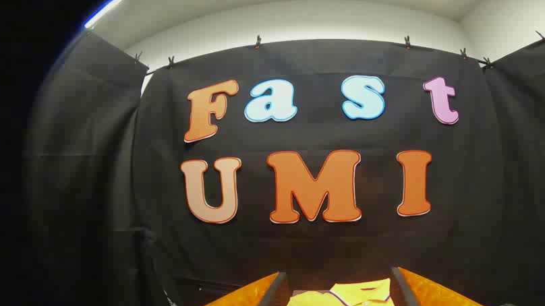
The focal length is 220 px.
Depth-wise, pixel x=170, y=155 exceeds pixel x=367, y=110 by 5.5 in.
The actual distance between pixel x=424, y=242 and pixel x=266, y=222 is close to 28.1 in.
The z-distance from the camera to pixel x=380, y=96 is 35.8 in.
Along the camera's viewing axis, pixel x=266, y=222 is 34.4 in out.
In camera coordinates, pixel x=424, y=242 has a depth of 28.4 in.
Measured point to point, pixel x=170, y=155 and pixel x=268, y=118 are 20.8 in apart.
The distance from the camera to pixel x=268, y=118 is 38.4 in.
